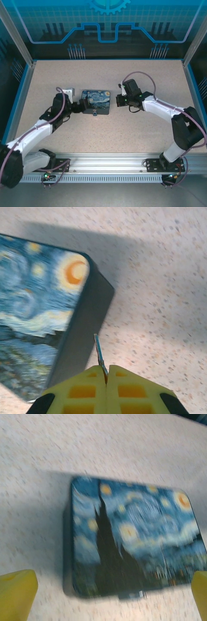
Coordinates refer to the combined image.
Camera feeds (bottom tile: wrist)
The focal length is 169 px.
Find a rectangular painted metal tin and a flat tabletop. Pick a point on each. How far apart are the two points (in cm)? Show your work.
Rectangular painted metal tin: at (133, 543), depth ≈ 17.8 cm
Flat tabletop: at (25, 465), depth ≈ 24.8 cm
Gap across the image ≈ 18.3 cm
Depth gap = 24.8 − 17.8 = 7.0 cm
Straight-line distance = √(gap across the image² + depth gap²) = √(18.3² + 7.0²) = 19.6 cm
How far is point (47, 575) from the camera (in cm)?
20.1
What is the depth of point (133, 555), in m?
0.17
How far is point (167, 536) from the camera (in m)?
0.20
